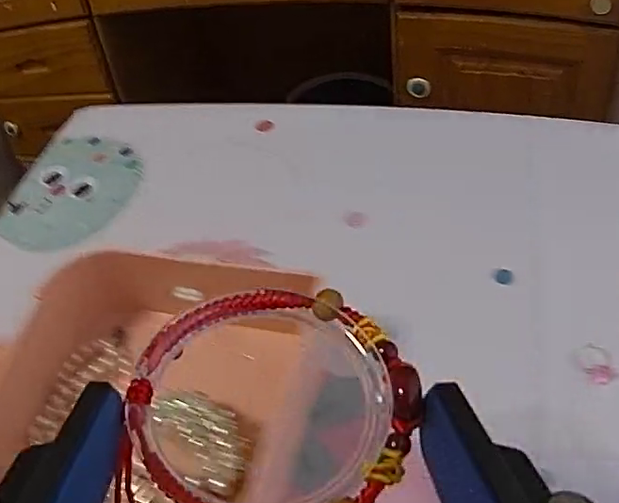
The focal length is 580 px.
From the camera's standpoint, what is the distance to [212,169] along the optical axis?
1.214 ft

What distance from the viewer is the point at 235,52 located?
1199 millimetres

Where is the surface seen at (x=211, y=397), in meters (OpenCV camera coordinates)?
(-0.044, 0.067, 0.254)

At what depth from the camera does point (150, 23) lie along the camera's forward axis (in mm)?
982

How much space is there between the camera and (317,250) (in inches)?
12.33

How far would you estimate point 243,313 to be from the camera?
0.14 m

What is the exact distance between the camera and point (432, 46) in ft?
2.55

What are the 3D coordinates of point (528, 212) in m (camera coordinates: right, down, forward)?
(0.126, -0.022, 0.315)

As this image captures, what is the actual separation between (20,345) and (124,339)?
0.06m

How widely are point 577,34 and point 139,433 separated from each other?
0.80 meters

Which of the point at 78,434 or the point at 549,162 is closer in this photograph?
the point at 78,434

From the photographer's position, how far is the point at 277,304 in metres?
0.14

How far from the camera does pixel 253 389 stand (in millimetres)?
256

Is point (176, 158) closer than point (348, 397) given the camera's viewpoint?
No

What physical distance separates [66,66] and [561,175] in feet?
2.94

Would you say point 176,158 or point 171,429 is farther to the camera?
point 176,158

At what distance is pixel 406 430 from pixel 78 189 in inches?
12.66

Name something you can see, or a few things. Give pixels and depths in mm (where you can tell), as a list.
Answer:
- pink box (80, 328): 271 mm
- patterned table (506, 205): 320 mm
- red cord bracelet (269, 412)
